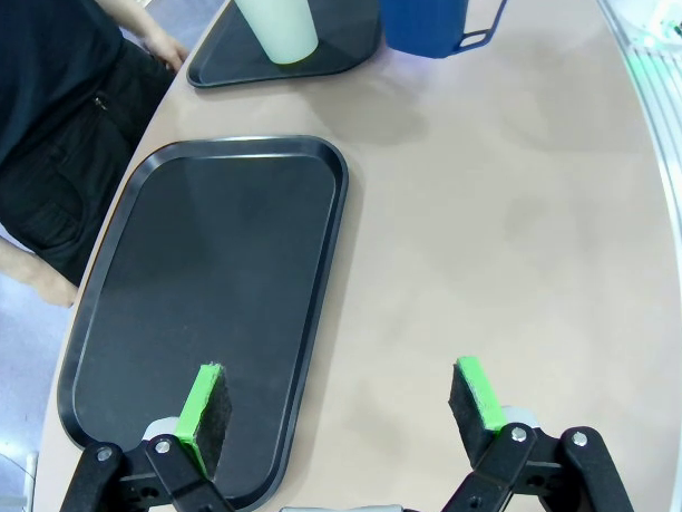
Input: Measured from the camera, is the point at (497, 481) farther than the pale mint-green tumbler at (272, 21)? Reply YES or NO.
Output: NO
Input: Estimate how far the point at (201, 296) lies from the pale mint-green tumbler at (272, 21) in the physical scene. (Unit: cm)
Output: 30.7 cm
Input: Which one is more in the foreground, the point at (15, 427) or the point at (378, 493)?
Output: the point at (378, 493)
Input: depth of the point at (517, 204)
(Unit: cm)
Output: 32.0 cm
Input: The point at (678, 204) nearer to the lens than the point at (367, 411)? Reply YES or NO.
Output: NO
Input: Where along the depth axis is the point at (201, 296), counting from the camera? (Unit: cm)
Output: 35.1 cm
